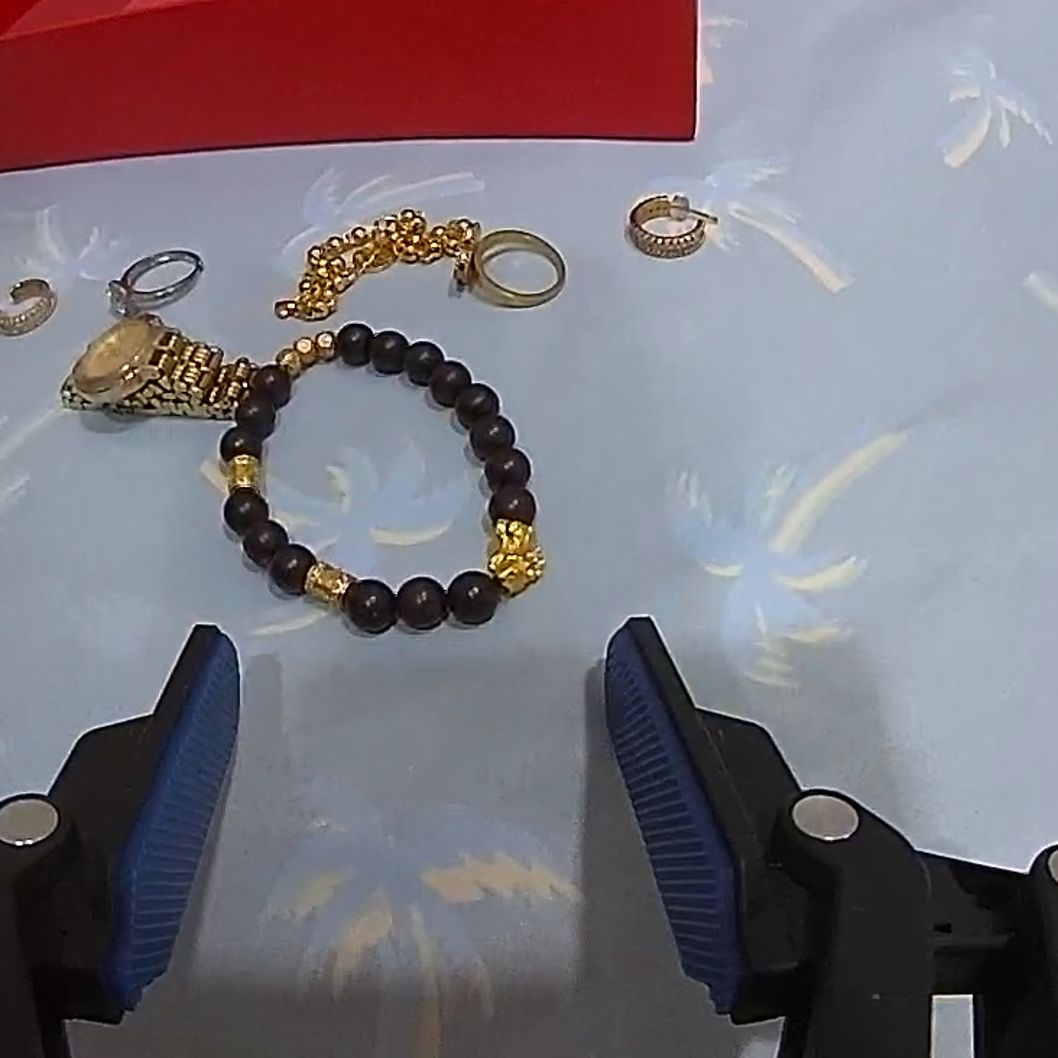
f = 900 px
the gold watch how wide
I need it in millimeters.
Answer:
18
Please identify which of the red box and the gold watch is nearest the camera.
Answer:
gold watch
